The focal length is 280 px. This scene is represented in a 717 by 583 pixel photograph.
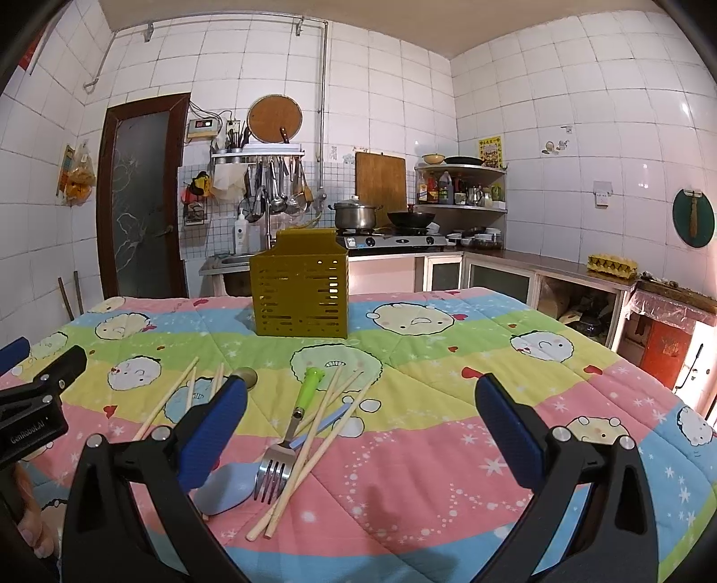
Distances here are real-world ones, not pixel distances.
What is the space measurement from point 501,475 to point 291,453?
0.543 ft

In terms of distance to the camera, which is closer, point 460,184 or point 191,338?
point 191,338

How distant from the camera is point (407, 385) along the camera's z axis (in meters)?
0.295

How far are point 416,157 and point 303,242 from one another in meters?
2.002

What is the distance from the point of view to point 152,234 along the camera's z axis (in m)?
1.364

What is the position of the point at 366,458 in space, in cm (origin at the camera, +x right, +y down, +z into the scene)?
(0.5, 13.0, 19.2)

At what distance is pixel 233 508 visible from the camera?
13.4cm

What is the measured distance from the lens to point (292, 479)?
0.542 ft

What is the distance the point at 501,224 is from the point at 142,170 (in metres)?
2.672

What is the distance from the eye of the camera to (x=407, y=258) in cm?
159.5

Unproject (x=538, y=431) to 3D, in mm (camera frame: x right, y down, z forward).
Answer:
(54, 41, 63)

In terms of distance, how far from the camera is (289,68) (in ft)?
4.730

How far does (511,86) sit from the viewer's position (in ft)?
5.007

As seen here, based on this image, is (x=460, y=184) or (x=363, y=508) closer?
(x=363, y=508)

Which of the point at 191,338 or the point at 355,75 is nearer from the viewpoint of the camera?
the point at 191,338

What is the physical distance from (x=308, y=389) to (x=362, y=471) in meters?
0.120

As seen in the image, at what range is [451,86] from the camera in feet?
6.745

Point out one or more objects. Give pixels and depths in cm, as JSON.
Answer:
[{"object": "spoon", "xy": [229, 486], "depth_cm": 15.1}, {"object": "caddy", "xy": [300, 293], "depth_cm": 41.7}, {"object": "fork", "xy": [286, 441], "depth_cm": 20.4}]
